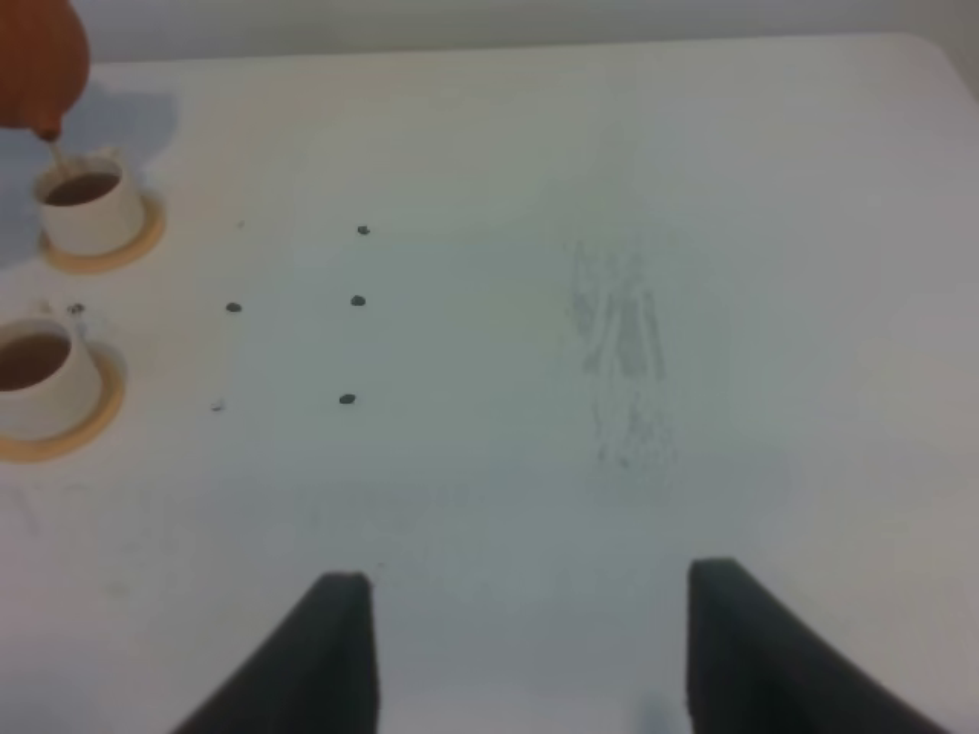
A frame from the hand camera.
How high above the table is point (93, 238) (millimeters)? 16 mm
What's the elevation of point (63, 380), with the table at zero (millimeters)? 33 mm
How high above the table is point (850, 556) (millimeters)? 0 mm
